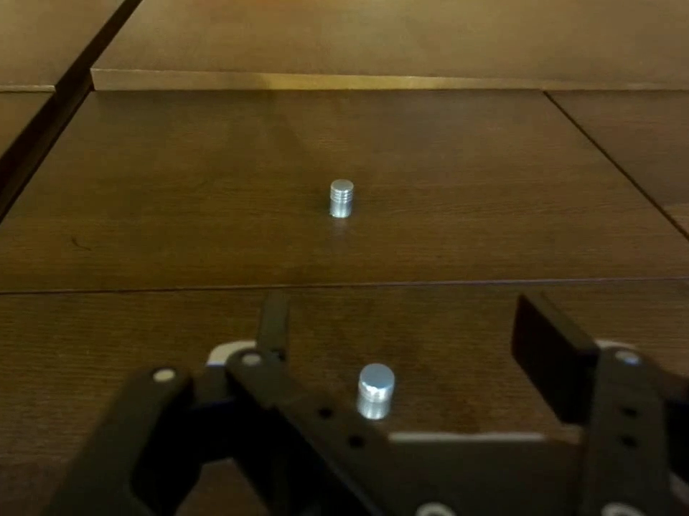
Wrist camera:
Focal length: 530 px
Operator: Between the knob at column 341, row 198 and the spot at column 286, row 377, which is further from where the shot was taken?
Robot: knob at column 341, row 198
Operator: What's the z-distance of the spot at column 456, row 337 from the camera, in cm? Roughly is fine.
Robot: 22
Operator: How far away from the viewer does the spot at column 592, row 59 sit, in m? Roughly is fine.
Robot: 0.47
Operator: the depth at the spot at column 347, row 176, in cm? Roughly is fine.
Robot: 31
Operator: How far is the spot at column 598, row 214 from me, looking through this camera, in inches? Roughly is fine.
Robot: 12
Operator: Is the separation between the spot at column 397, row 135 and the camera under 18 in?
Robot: Yes.
